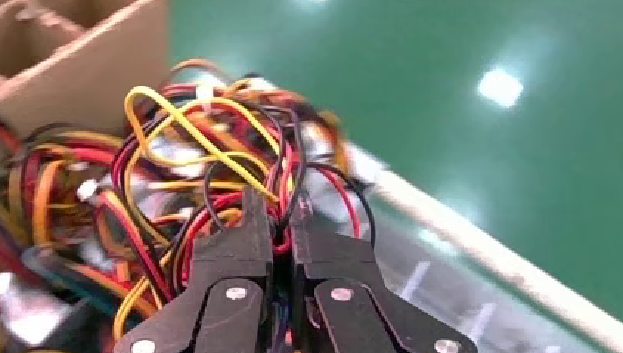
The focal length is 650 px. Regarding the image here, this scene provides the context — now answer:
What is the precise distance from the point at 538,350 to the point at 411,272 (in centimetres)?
15.4

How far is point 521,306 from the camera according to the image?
2.392 ft

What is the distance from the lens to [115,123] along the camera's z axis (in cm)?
62.5

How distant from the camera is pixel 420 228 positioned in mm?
747

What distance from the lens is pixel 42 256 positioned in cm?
35.4

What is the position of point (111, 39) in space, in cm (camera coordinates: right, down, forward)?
(-17.6, -12.0, 55.2)

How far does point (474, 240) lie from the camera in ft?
2.30

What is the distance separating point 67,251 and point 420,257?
0.42 m

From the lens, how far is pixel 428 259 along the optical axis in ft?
2.41

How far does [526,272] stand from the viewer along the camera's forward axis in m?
0.69

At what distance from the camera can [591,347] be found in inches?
28.73

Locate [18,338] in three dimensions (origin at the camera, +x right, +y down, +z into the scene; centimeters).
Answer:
(-18.8, 10.4, 39.0)

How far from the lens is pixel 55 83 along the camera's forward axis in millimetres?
510

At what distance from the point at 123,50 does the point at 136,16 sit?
3.3 centimetres

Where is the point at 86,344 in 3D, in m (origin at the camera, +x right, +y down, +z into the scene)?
(-0.155, 0.116, 0.424)
